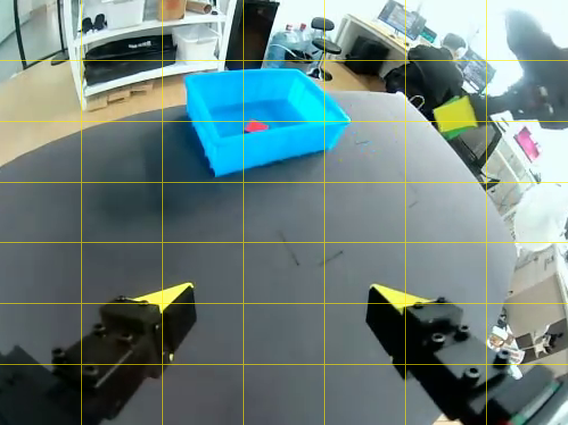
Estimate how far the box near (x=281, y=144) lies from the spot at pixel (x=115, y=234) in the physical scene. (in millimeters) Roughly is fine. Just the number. 251
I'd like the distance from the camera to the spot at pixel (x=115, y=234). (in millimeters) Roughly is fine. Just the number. 236
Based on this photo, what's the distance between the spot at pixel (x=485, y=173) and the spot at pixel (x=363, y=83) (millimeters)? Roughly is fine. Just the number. 1804
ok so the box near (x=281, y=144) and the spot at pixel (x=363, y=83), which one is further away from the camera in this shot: spot at pixel (x=363, y=83)
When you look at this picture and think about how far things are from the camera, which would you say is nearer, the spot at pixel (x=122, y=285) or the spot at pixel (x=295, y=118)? spot at pixel (x=122, y=285)
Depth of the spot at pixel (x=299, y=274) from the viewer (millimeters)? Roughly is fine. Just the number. 279
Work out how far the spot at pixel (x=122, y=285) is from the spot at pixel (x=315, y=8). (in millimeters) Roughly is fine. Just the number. 2620
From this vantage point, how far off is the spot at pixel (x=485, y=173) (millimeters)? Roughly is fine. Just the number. 1163
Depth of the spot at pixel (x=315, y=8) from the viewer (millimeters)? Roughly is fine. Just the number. 1710
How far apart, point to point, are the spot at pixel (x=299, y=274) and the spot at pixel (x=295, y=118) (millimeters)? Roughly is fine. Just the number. 293
